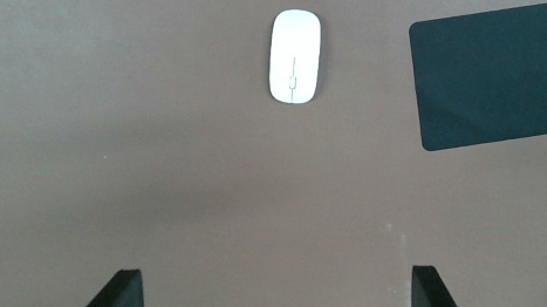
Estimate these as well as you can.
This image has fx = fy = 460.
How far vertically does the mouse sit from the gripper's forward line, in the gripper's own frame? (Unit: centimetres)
Up by 11 cm
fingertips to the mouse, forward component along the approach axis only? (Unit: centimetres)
39 cm
